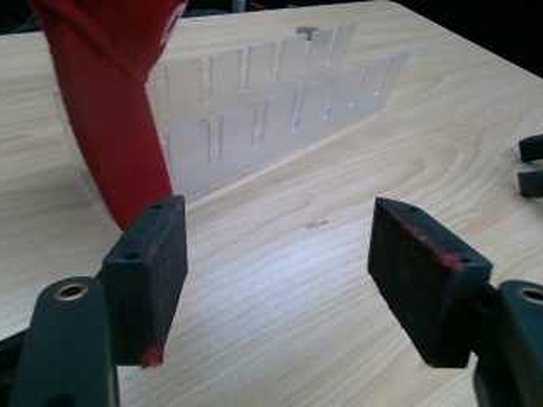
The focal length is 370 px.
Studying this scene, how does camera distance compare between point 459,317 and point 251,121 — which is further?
point 251,121

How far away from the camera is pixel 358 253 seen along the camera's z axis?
1.047 ft

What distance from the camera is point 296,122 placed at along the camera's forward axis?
35.5 centimetres

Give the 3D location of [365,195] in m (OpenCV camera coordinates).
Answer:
(0.092, -0.007, 0.370)

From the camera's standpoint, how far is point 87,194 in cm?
30.6

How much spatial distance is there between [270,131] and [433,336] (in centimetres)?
27.2

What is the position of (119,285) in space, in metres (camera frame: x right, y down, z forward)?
(-0.032, 0.017, 0.074)

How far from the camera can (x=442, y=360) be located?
0.275ft

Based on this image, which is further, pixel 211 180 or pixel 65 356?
pixel 211 180

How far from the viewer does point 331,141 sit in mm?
422

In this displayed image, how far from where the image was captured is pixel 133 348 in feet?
0.259

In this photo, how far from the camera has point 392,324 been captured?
27.7 centimetres

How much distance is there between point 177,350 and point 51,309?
195 millimetres

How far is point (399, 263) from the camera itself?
97 mm

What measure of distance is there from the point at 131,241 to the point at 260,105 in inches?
9.39

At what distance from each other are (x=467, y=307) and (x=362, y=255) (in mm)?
243

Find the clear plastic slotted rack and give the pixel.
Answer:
(275, 105)

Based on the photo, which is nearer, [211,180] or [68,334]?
[68,334]

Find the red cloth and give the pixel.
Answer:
(111,109)
